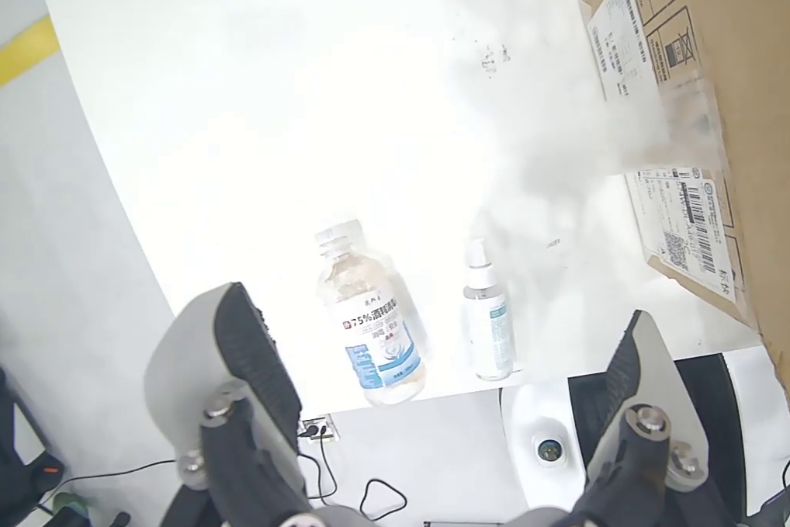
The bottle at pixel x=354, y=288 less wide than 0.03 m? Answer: No
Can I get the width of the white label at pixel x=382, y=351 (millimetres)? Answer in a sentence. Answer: The white label at pixel x=382, y=351 measures 60 mm across.
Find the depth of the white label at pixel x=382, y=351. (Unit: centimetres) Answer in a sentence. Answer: The camera sees the white label at pixel x=382, y=351 at a depth of 34.2 cm.
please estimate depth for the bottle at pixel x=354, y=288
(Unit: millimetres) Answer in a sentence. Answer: The distance from the camera to the bottle at pixel x=354, y=288 is 333 mm.
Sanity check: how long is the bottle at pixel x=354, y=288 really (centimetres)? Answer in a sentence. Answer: The maximum extent of the bottle at pixel x=354, y=288 is roughly 17.4 cm.
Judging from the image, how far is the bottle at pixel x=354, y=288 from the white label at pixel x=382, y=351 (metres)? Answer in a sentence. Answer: The actual distance between the bottle at pixel x=354, y=288 and the white label at pixel x=382, y=351 is close to 0.063 m.
